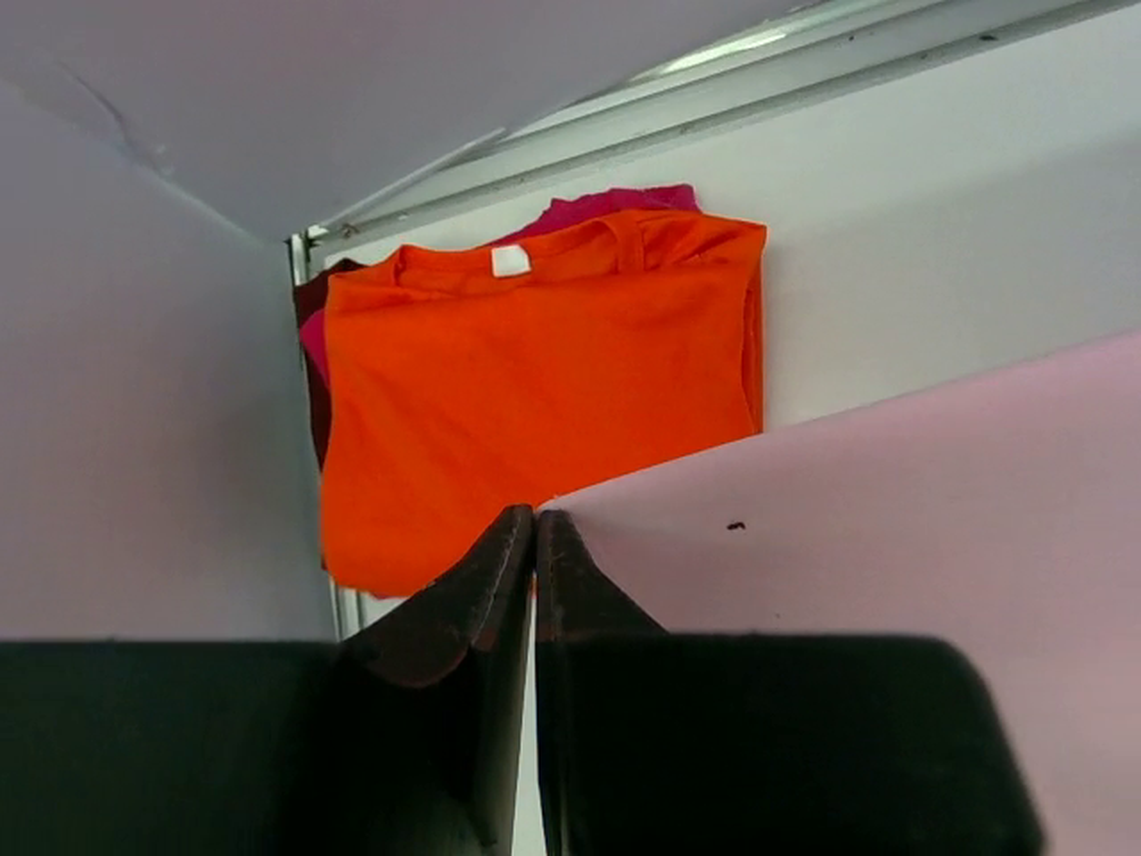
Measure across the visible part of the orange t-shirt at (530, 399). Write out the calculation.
Actual size ~ 26.2 cm
Edge pixels: (332, 432), (759, 363)
Apparent size = sqrt((759 - 332)**2 + (432 - 363)**2) = 433 px
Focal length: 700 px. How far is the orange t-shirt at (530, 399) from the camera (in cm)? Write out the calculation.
Depth = focal length * actual size / apparent size = 700 * 26.2 / 433 = 42.4 cm
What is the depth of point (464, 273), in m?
0.438
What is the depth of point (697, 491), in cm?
14.7
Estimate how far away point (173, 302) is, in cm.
46.7
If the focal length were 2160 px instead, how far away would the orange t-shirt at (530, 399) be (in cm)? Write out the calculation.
Depth = focal length * actual size / apparent size = 2160 * 26.2 / 433 = 130.7 cm
